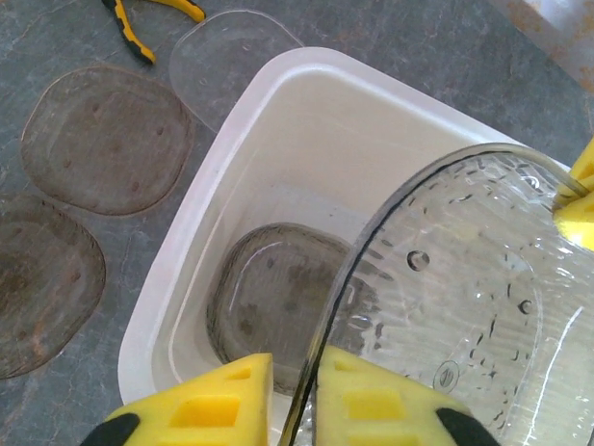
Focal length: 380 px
In camera coordinates, point (249, 227) has a depth of 0.37 m.
In camera coordinates, the held plate at (451, 312) has a depth of 0.14 m.
As far as I can tell, point (282, 279) is 0.36 m from the camera.
The distance from the held plate at (451, 312) to point (10, 170) is 0.39 m.
For point (132, 15) versus point (217, 312), closer to the camera is point (217, 312).
In the real scene, point (176, 88) and point (132, 15) are separated by 0.10 m, point to point.
